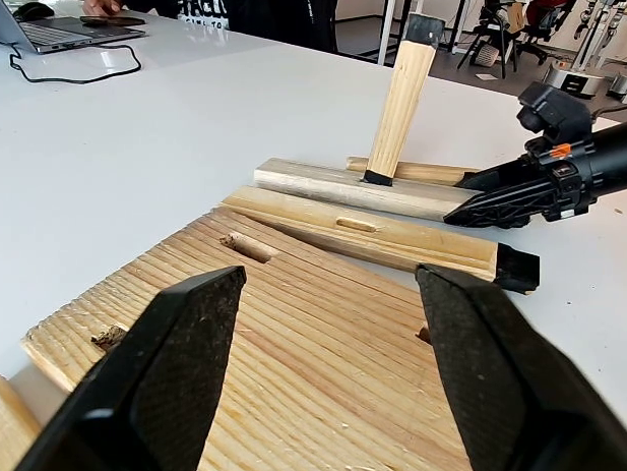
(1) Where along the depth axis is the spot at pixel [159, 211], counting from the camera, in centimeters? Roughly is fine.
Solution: 27 centimeters
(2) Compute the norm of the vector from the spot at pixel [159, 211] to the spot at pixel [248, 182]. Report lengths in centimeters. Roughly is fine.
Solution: 8 centimeters
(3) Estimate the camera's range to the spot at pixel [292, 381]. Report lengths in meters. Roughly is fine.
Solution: 0.14 meters
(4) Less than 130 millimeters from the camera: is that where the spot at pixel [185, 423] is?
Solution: yes
